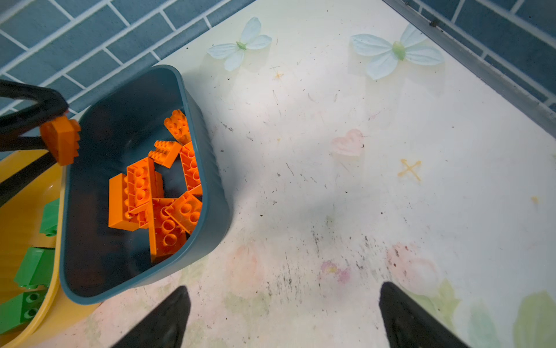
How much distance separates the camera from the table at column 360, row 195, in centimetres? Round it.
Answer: About 20 cm
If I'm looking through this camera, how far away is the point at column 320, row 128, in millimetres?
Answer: About 243 mm
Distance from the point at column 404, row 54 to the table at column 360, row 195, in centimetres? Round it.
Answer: About 19 cm
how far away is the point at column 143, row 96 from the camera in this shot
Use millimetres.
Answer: About 276 mm
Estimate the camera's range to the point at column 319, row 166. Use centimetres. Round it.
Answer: About 23 cm
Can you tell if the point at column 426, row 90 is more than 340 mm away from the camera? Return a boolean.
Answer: False
